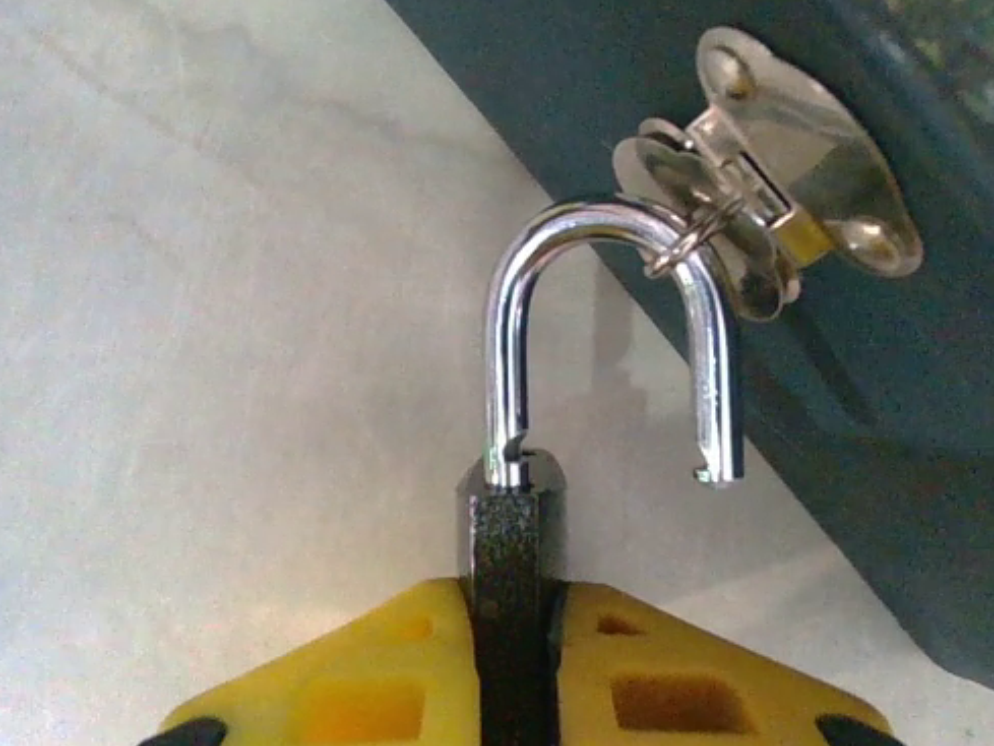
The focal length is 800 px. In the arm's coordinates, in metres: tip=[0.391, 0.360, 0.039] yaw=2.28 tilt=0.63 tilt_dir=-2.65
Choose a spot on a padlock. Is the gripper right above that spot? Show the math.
Padlock: pixel (515, 525)
Where the gripper would land: (517, 635)
Gap right in the image ≈ -0.002 m
Gap up in the image ≈ 0.013 m
Image right, in the arm's axes = (cos(yaw), sin(yaw)) = (cos(2.28), sin(2.28)) = (-0.651, 0.759)
Image up, in the arm's axes = (-sin(yaw), cos(yaw)) = (-0.759, -0.651)
Move = gap right × image right + gap up × image up = -0.002 × (-0.651, 0.759) + 0.013 × (-0.759, -0.651) = (-0.009, -0.010) m
Goal = tip + move = (0.391, 0.360) + (-0.009, -0.010) = (0.382, 0.350) m
Distance to move = √((-0.009)² + (-0.010)²) = 0.013 m
Lined up (within 0.02 m)? 0.013 < 0.02, so yes
